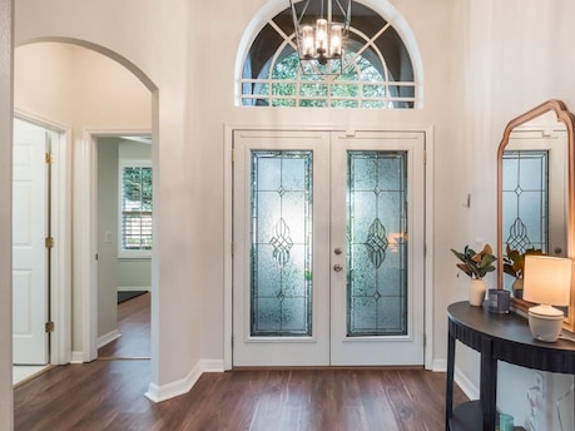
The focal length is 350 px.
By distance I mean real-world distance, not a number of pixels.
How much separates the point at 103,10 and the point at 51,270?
2.37m

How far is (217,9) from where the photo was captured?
3315 millimetres

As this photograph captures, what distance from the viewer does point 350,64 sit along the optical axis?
341 centimetres

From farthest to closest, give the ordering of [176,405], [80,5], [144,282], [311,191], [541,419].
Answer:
[144,282] → [311,191] → [176,405] → [80,5] → [541,419]

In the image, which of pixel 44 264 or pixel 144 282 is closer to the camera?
pixel 44 264

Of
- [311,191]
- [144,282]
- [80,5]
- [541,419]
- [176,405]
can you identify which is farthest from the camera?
[144,282]

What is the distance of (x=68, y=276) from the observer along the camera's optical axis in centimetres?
353

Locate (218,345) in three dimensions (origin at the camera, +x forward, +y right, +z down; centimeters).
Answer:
(327, -61, 120)

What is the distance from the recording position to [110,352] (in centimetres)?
384

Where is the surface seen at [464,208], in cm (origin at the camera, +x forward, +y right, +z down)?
(283, 152, -6)

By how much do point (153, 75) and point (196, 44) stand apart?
2.30ft

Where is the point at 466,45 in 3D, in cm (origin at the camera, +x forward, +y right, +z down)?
(283, 153, -144)

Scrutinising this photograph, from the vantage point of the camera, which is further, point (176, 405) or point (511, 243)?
point (176, 405)

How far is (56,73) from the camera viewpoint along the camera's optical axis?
3435mm

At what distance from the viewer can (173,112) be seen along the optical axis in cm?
297

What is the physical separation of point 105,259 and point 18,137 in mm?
1418

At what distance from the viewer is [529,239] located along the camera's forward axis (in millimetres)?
1938

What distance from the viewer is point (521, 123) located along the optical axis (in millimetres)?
2021

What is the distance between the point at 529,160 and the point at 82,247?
12.5 ft

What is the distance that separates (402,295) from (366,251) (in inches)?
21.5

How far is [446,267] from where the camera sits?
121 inches

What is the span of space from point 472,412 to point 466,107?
7.74ft

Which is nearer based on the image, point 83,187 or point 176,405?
point 176,405
